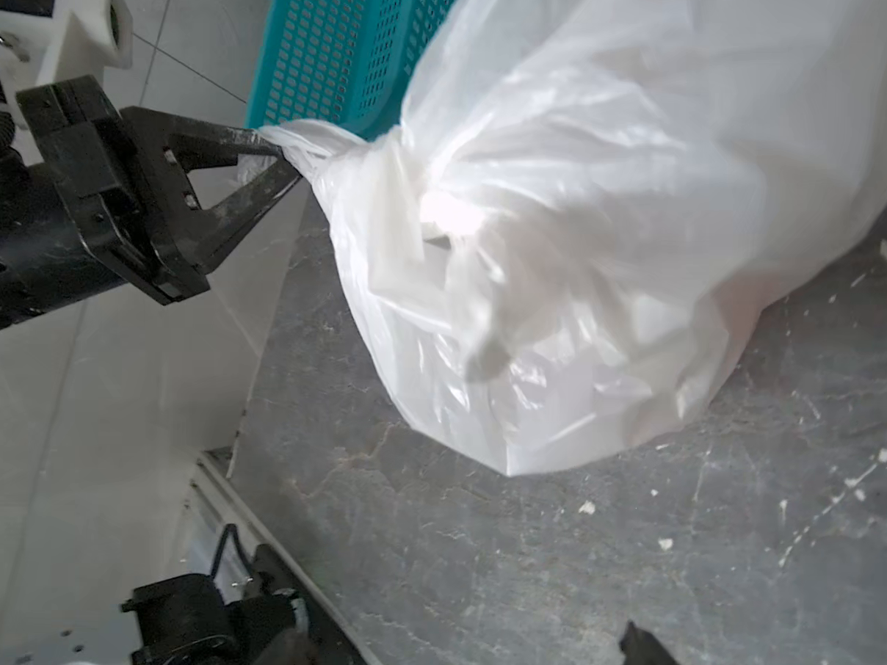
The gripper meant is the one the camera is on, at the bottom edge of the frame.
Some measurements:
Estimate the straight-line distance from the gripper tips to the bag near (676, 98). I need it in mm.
107
